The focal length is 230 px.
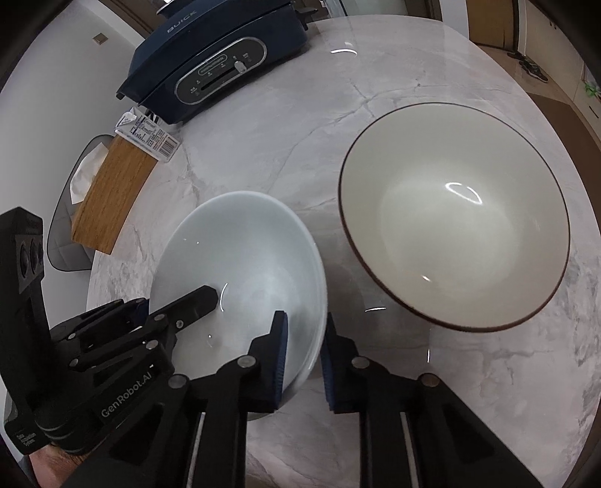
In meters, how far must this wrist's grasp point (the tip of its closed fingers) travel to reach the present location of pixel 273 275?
0.038

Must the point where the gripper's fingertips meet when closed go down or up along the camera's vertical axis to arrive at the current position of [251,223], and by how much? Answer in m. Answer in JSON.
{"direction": "up", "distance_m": 0.058}

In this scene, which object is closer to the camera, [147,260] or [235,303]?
[235,303]

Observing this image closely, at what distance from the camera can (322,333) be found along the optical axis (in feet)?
0.284

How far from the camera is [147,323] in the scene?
0.104 m

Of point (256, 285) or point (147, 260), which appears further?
point (147, 260)

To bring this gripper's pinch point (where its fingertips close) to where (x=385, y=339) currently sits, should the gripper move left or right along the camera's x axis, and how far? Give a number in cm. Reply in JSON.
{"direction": "right", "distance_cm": 5.1}

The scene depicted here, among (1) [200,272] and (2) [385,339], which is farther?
(1) [200,272]

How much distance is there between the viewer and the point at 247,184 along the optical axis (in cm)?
21.5

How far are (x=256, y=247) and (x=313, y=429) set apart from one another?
5.17 inches

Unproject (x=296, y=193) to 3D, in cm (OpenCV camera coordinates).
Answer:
(-0.4, -5.7, 18.8)

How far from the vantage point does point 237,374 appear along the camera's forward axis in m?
0.070

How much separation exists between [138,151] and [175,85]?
0.444 ft

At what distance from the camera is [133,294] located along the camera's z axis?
0.253 meters

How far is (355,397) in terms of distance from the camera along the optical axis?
6.4 centimetres

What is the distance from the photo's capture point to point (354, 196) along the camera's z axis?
0.341 ft

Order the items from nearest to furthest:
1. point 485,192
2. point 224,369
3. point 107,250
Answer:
point 224,369, point 485,192, point 107,250

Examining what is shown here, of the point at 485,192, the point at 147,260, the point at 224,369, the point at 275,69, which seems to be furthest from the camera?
the point at 275,69

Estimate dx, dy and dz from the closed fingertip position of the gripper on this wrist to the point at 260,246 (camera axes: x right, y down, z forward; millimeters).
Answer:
(-26, -46, 12)

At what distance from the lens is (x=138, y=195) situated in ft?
1.098

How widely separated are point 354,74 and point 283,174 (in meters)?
0.176

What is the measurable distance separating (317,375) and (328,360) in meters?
0.067

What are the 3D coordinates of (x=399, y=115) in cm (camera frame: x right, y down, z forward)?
(5.4, -7.9, 9.9)

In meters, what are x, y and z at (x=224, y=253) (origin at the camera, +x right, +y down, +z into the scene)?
(-0.051, -0.005, 0.150)

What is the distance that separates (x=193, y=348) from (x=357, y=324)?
0.110 metres

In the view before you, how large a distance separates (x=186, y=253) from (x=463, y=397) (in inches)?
8.12

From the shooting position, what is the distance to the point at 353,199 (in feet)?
0.339
